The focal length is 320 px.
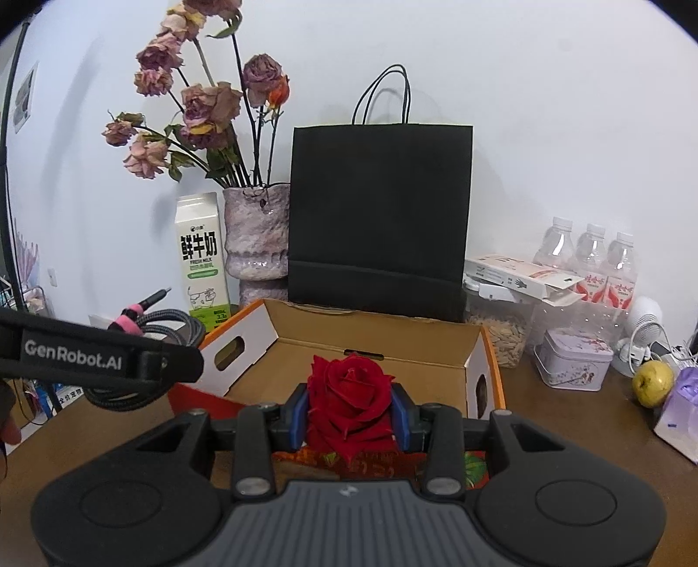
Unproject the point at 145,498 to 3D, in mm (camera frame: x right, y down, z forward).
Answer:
(-39, 35, 45)

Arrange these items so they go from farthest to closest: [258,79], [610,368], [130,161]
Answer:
[610,368], [130,161], [258,79]

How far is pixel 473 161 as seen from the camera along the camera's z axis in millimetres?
433

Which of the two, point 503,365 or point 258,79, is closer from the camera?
point 258,79

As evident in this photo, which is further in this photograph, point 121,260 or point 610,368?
point 121,260

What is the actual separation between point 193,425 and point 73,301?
1.424 metres

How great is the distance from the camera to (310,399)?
0.124 metres

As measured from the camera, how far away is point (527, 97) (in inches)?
14.11

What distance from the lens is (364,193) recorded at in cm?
40.1

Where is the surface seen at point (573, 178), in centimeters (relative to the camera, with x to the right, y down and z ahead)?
(34.9, -21.4, 38.4)

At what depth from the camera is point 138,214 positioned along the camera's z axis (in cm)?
68.5

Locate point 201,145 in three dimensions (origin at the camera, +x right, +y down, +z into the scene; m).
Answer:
(-0.198, -0.229, 0.360)

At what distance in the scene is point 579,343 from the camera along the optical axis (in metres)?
0.371

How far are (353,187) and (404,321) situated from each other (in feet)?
0.623

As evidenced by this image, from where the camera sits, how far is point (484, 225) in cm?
46.7

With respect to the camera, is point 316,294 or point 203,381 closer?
point 203,381

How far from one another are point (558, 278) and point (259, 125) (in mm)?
438

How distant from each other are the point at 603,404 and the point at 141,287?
3.455ft

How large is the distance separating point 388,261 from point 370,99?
0.271 metres

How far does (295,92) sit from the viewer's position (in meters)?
0.466

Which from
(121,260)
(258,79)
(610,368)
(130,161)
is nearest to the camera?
(258,79)

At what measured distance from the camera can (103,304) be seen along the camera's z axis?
0.888m

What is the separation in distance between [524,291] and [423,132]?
230 mm
